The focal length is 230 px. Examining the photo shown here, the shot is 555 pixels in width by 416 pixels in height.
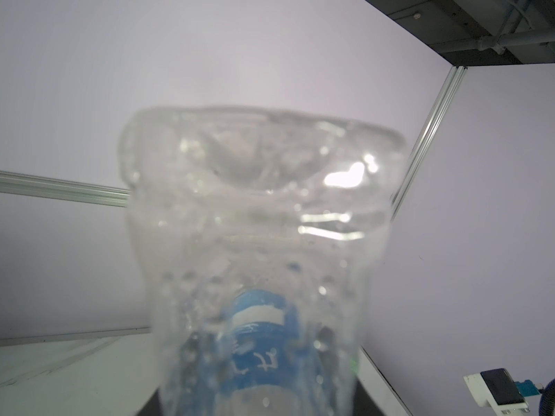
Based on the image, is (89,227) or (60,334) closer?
(89,227)

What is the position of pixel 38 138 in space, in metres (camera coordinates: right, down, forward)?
(-0.469, -0.128, 0.425)

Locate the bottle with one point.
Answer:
(260, 233)

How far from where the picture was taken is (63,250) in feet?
1.705

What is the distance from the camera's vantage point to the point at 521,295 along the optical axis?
2.012 ft

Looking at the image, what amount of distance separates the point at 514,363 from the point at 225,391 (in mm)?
856

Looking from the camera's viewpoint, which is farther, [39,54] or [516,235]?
[516,235]

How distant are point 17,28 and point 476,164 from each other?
3.575 feet

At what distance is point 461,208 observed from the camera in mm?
740

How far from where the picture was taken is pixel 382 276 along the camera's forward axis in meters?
0.933

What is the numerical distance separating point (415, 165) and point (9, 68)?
1.072m

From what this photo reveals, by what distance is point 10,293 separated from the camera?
509 mm

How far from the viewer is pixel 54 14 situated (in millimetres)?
372

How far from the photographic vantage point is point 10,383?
1.519ft

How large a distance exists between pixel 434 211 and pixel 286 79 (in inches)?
24.42

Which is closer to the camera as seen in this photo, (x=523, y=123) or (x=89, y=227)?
(x=89, y=227)

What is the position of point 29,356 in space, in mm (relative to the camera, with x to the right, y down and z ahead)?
(-584, 328, 515)

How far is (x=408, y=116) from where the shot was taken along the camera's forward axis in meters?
0.786
